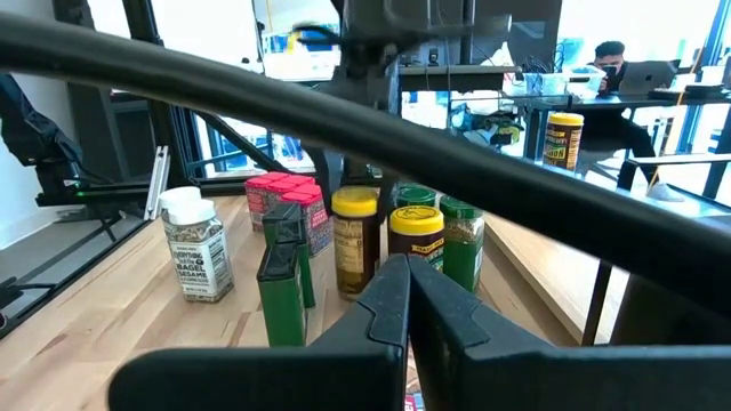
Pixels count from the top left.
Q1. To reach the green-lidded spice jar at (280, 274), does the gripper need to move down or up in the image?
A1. down

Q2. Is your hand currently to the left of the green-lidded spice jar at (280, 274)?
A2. No.

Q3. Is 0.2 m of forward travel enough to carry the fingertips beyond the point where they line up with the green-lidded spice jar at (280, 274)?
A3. Yes.

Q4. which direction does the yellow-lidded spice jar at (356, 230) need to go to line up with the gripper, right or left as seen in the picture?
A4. right

